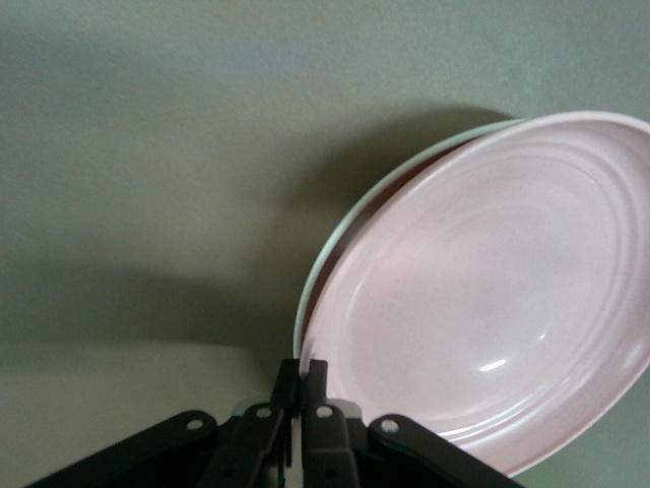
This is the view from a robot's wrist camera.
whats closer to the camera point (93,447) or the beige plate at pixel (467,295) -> The beige plate at pixel (467,295) is nearer the lens.
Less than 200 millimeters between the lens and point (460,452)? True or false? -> True.
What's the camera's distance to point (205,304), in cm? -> It's 18.0 centimeters away.
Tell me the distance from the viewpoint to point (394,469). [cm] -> About 10.4 centimeters from the camera.
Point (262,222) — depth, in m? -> Somewhere near 0.170 meters.
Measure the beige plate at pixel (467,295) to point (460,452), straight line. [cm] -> I'd say 8.0 centimeters.
